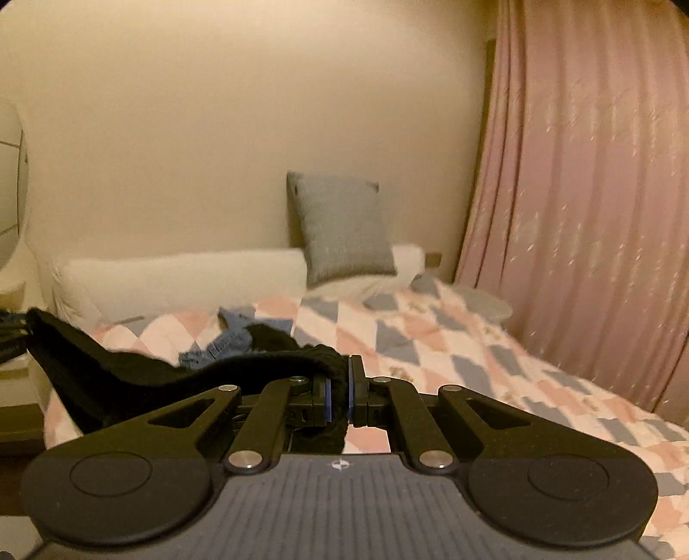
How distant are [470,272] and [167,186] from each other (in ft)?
5.309

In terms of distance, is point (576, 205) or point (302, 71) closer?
point (302, 71)

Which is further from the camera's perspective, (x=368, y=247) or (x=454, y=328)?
(x=368, y=247)

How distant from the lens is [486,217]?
167.3 centimetres

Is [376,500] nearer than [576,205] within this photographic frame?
Yes

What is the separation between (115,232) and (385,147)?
1.102 metres

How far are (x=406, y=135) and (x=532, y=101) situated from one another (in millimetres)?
779

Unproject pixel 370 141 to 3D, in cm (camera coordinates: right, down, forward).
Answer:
(11.5, -63.1, 123.1)

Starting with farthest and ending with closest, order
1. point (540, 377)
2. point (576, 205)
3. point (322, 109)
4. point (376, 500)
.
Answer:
point (576, 205)
point (322, 109)
point (540, 377)
point (376, 500)

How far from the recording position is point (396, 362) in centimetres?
82.0

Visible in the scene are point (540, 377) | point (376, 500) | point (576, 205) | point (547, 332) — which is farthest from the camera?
point (547, 332)

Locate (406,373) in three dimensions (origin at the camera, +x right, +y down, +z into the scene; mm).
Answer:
(161, 201, 784)

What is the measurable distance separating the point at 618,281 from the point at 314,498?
5.625 feet

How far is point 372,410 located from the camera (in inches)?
3.64

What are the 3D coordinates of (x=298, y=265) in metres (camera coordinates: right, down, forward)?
(-0.149, -0.094, 1.066)

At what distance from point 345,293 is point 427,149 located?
870 millimetres

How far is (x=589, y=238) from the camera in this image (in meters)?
1.225

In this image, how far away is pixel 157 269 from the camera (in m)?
0.797

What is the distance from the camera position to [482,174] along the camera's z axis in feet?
5.371

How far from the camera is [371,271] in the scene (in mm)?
1194

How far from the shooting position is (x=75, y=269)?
65.3 centimetres

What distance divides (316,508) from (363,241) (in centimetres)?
113.1

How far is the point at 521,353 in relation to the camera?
0.998 m
